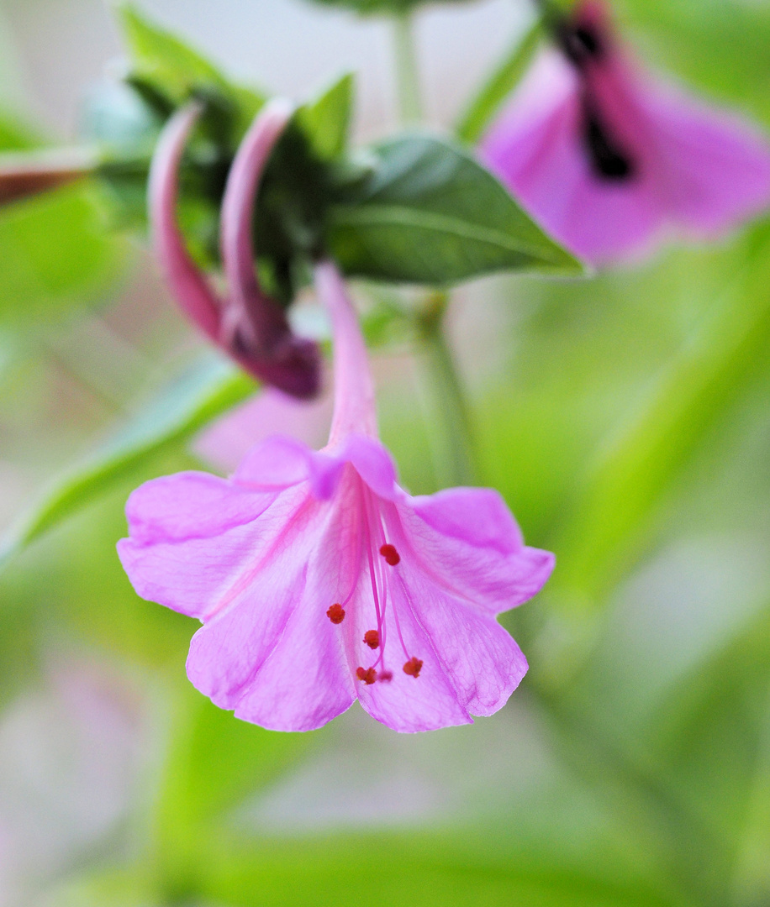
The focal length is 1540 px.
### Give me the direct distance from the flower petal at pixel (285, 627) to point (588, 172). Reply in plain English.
The distance of the flower petal at pixel (285, 627) from point (588, 172) is about 5.3 centimeters.

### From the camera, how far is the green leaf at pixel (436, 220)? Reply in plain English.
The green leaf at pixel (436, 220) appears at a camera distance of 10.0 centimeters.

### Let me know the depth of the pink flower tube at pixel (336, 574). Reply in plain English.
As far as I can tell, the pink flower tube at pixel (336, 574) is 10.1 centimeters from the camera.

